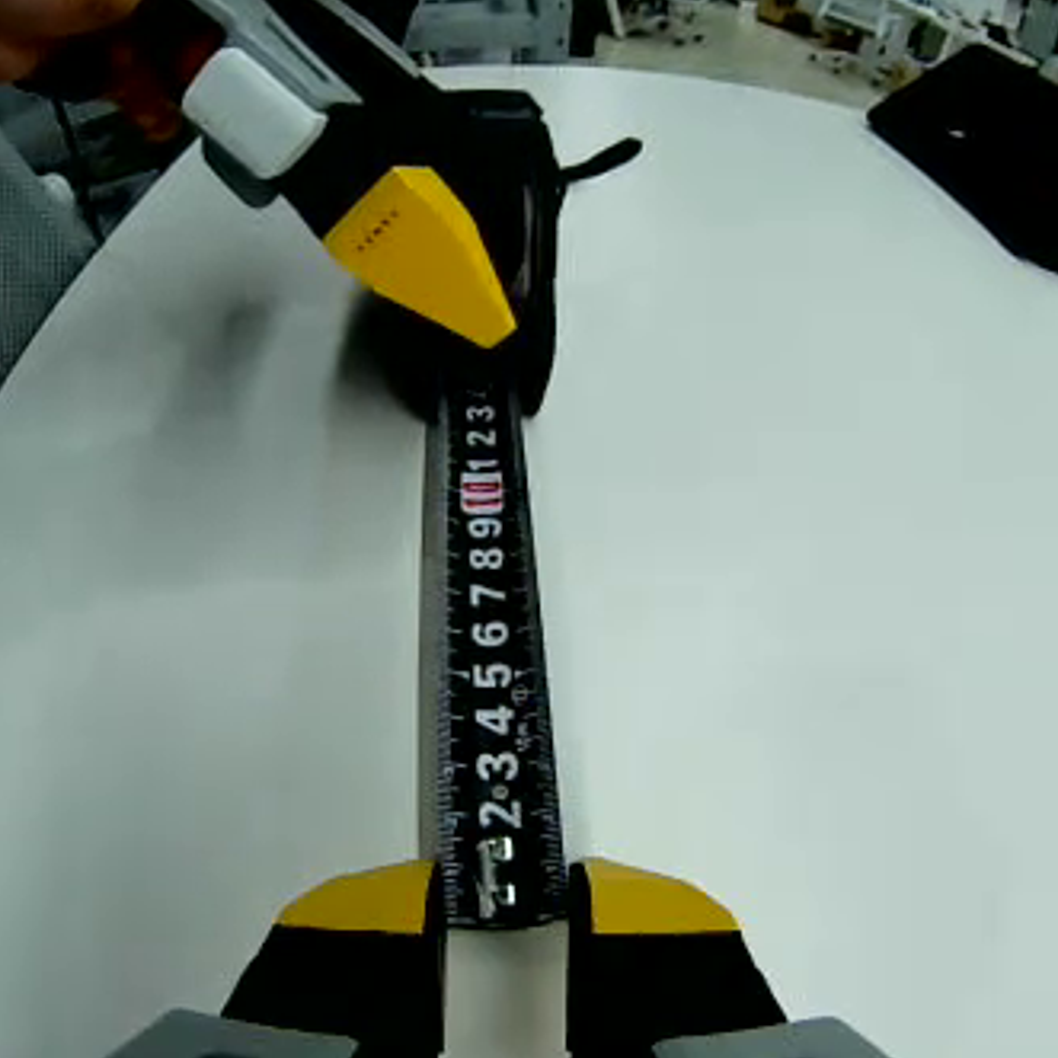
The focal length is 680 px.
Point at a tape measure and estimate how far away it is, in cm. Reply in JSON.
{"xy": [497, 842], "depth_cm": 11.1}
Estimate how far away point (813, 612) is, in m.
0.167
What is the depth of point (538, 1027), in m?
0.107
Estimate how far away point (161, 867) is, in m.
0.122
